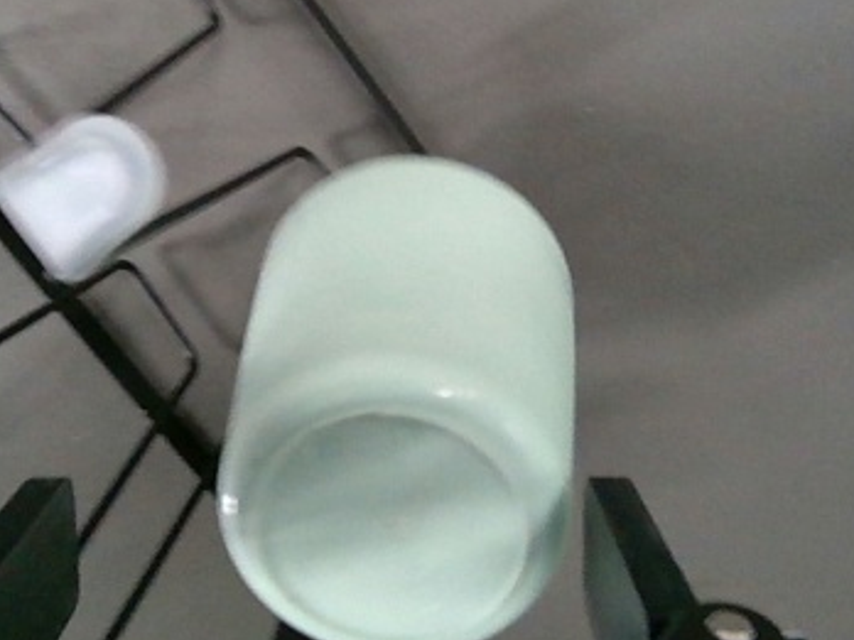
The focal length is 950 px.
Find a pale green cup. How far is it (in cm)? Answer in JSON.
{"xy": [401, 403], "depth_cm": 14.5}
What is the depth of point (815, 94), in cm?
27.7
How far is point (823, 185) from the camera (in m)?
0.28
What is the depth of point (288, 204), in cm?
30.4
